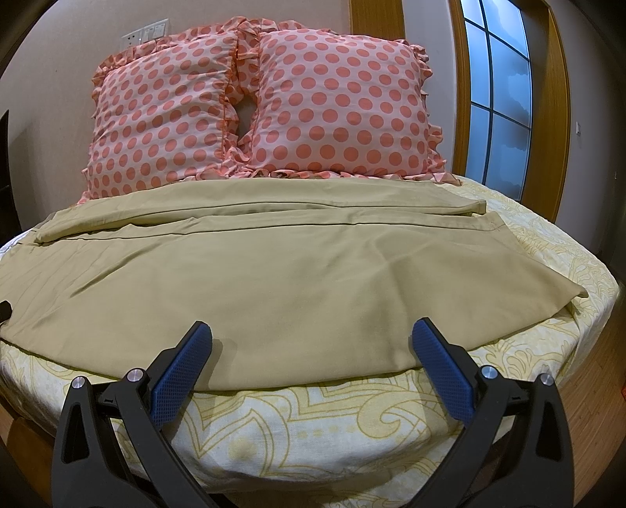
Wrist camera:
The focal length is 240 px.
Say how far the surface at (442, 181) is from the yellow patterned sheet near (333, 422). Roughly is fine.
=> The distance separating the surface at (442, 181) and the yellow patterned sheet near (333, 422) is roughly 0.47 meters.
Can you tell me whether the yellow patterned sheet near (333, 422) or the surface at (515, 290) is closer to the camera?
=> For the yellow patterned sheet near (333, 422) versus the surface at (515, 290), closer to the camera is the yellow patterned sheet near (333, 422).
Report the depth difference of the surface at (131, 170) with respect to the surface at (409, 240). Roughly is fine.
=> The surface at (131, 170) sits deeper in the scene than the surface at (409, 240), by 0.22 meters.
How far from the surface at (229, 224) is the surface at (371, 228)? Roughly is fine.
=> Straight-line distance, the surface at (371, 228) to the surface at (229, 224): 0.14 meters.
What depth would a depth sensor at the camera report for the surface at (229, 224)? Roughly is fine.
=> From the viewpoint of this photo, the surface at (229, 224) is 0.23 meters away.
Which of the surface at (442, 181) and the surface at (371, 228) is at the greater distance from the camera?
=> Of the surface at (442, 181) and the surface at (371, 228), the camera is farther from the surface at (442, 181).
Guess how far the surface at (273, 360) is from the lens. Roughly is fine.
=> The distance from the camera to the surface at (273, 360) comes out to 0.10 meters.
